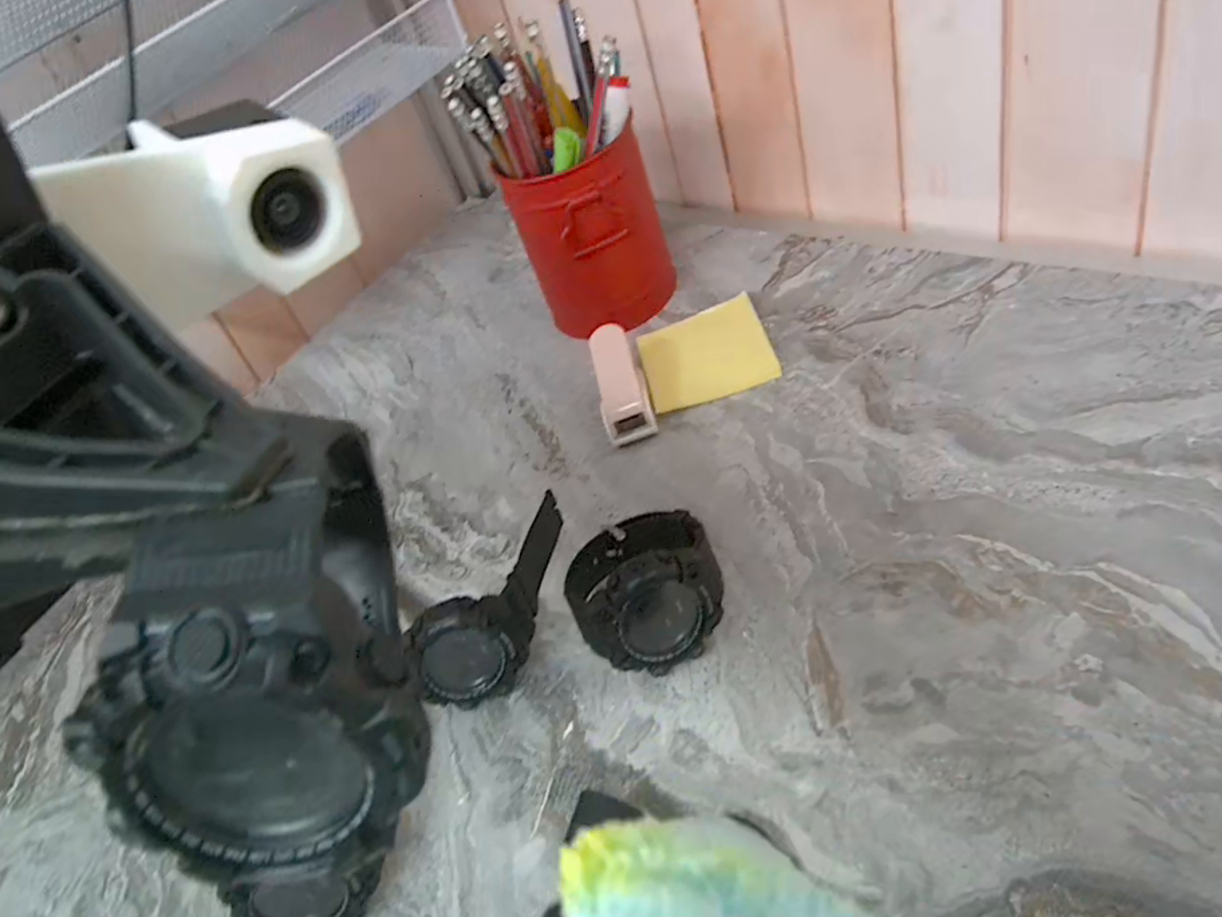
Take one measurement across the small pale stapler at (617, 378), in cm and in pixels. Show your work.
Actual size ≈ 7.2 cm
Edges: (603, 325), (635, 441)
Apparent size = √((635 − 603)² + (441 − 325)²) = 120 px
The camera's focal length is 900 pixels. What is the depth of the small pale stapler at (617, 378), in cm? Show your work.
Depth = focal length × actual size ÷ apparent size = 900 × 7.2 ÷ 120 = 54.0 cm
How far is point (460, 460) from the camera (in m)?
0.571
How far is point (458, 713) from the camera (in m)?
0.433
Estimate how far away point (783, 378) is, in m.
0.525
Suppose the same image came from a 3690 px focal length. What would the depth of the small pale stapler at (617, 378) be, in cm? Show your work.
Depth = focal length × actual size ÷ apparent size = 3690 × 7.2 ÷ 120 = 221.4 cm
